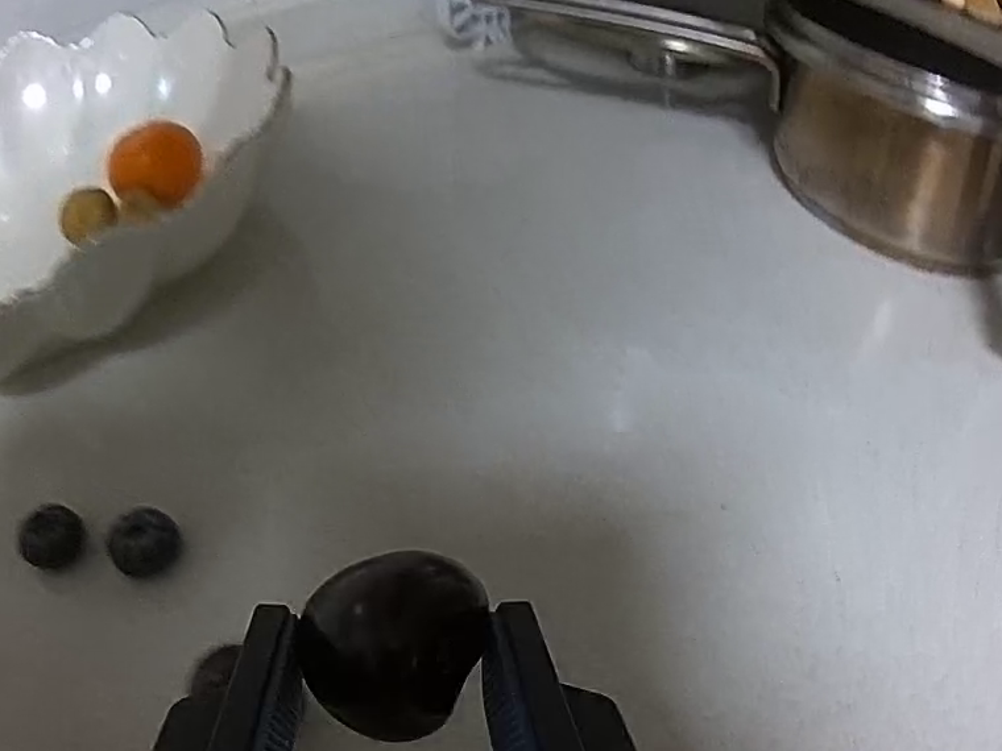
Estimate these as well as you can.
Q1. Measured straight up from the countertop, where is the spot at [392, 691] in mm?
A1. 94 mm.

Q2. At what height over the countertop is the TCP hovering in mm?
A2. 80 mm.

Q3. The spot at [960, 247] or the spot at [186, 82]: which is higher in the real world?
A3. The spot at [186, 82].

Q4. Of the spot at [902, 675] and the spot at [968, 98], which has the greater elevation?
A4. The spot at [968, 98].

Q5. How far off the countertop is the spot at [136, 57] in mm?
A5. 52 mm.

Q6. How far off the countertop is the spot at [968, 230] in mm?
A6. 26 mm.

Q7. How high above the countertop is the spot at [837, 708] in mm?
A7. 0 mm.

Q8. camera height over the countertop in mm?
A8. 197 mm.

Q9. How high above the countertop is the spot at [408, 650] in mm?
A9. 97 mm.

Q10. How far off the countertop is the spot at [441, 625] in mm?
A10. 97 mm.

